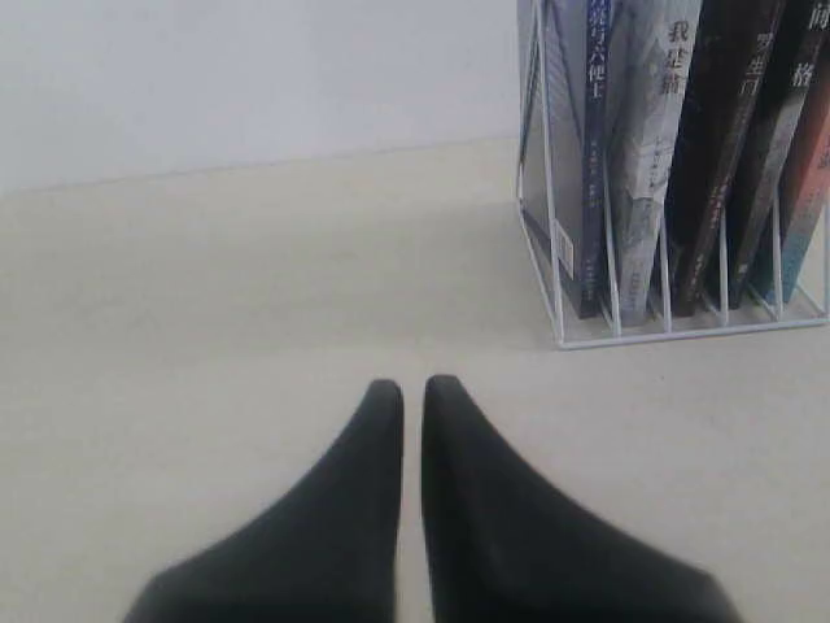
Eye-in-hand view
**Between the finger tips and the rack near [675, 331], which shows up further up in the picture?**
the rack near [675, 331]

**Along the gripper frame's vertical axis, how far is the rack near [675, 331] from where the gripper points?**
down: 9.5 cm

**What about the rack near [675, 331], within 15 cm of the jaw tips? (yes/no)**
no

